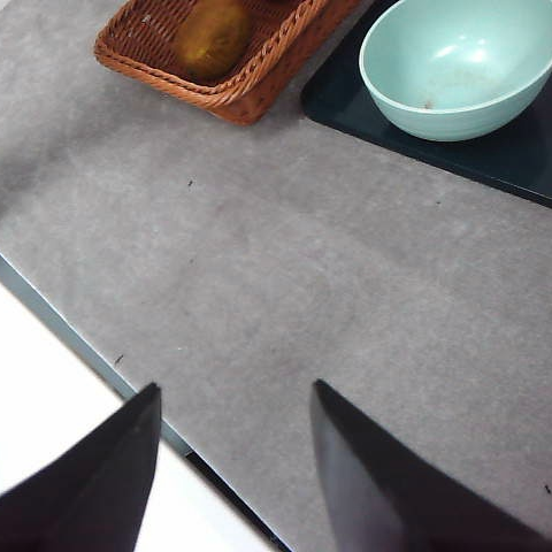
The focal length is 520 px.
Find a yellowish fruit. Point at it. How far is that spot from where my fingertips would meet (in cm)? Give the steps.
Where the fingertips would meet: pixel (237, 399), depth ~ 12.3 cm
Yellowish fruit: pixel (211, 38), depth ~ 43.6 cm
Forward = object depth - fingertip depth = 43.6 - 12.3 = 31.3 cm
Right of the fingertips ~ -2.0 cm
Down from the fingertips ~ -22.7 cm
Total distance = sqrt(forward**2 + right**2 + down**2) = sqrt(31.3**2 + (-2.0)**2 + (-22.7)**2) = 38.7 cm
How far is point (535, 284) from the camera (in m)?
0.300
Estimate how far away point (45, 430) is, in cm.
37.6
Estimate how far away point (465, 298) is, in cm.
31.1
